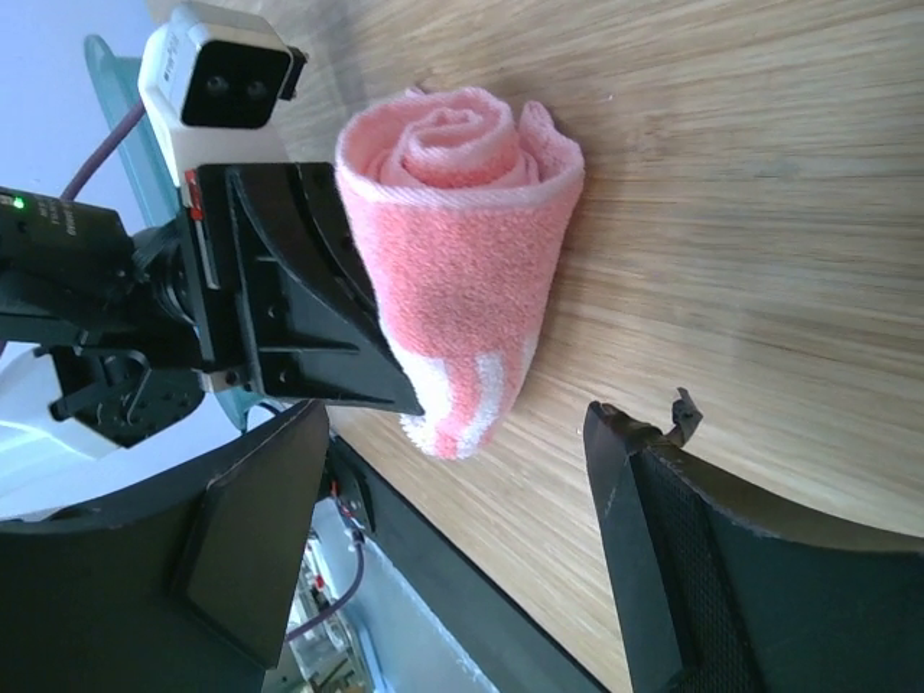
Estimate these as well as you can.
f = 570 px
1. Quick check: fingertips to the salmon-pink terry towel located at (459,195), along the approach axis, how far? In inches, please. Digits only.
1.6
